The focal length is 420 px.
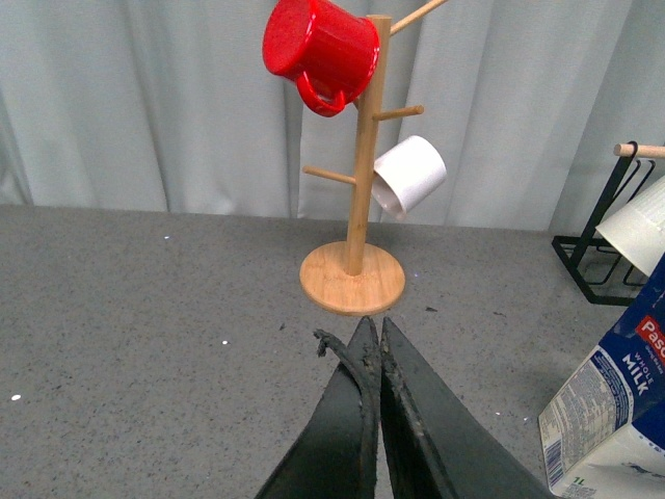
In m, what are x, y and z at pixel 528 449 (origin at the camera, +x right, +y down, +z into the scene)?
(0.170, 0.167, 0.356)

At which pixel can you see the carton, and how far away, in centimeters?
[614,416], 28.0 centimeters

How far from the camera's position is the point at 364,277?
1.671 ft

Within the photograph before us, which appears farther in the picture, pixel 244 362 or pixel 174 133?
pixel 174 133

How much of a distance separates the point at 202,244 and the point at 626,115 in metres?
0.60

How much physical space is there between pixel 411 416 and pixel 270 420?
32.2cm

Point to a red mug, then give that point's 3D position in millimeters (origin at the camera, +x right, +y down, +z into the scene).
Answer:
[317,46], at (-10, -154, 303)

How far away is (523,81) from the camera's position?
1.691 feet

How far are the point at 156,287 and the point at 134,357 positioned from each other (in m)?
0.10

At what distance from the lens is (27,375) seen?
0.38m

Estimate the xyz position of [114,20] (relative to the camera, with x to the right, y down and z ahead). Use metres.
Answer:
(-0.252, -0.275, 0.479)

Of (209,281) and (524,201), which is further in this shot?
(524,201)

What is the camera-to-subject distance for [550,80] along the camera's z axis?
515 millimetres

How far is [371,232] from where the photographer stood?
611mm

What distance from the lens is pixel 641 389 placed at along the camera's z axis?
0.879ft

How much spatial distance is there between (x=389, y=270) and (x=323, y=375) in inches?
6.81

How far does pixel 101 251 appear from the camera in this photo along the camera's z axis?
54.0cm

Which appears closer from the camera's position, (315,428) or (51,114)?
(315,428)

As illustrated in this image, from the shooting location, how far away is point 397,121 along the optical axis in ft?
1.78
